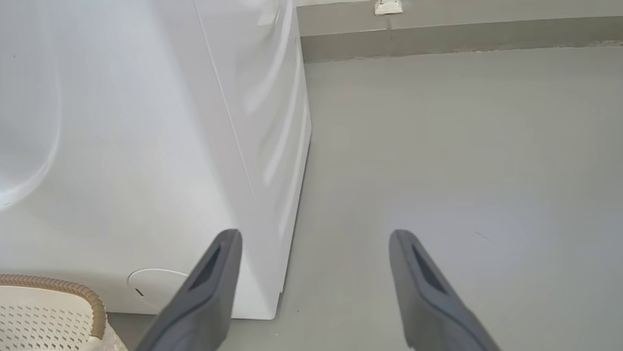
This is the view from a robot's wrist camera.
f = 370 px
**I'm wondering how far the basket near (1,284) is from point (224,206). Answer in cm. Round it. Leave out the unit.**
30

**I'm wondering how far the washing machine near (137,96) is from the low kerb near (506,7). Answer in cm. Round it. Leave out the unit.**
92

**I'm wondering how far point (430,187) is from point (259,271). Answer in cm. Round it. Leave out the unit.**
32

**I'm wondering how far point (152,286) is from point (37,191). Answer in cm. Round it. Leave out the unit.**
15

